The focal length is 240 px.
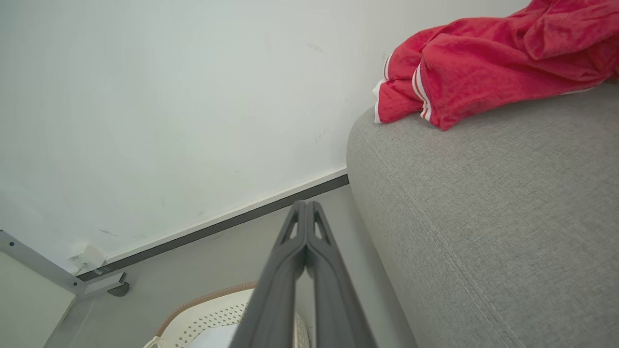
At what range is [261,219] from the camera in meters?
0.86

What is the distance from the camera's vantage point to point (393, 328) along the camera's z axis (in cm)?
46.0

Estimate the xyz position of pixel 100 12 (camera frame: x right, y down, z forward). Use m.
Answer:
(-0.457, -0.401, 0.486)

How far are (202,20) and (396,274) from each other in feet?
2.12

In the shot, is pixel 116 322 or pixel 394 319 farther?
pixel 116 322

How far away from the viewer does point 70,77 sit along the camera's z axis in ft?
1.81

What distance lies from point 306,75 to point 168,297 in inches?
31.35

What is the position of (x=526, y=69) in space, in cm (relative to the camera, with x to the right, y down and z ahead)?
(21.0, -11.9, 21.3)

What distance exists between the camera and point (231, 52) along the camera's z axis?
563mm

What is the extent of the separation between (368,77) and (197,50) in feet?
1.44

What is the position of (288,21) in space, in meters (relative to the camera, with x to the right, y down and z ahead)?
(-0.044, -0.401, 0.537)

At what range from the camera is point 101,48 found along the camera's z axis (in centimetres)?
52.5

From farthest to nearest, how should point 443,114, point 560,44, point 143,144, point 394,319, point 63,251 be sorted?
point 63,251 > point 143,144 > point 394,319 > point 443,114 > point 560,44

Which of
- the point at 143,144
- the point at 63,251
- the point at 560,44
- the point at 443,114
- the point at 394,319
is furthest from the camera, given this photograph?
the point at 63,251

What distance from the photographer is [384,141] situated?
1.127ft

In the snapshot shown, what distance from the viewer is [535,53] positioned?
0.646ft

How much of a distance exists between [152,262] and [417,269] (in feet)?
3.35

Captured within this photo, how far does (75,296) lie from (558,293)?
1.20 m

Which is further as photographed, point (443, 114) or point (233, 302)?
point (233, 302)

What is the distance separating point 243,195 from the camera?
81.3 cm

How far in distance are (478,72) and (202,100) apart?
610 millimetres

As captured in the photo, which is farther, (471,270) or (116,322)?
(116,322)

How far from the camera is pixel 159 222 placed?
84.3 cm
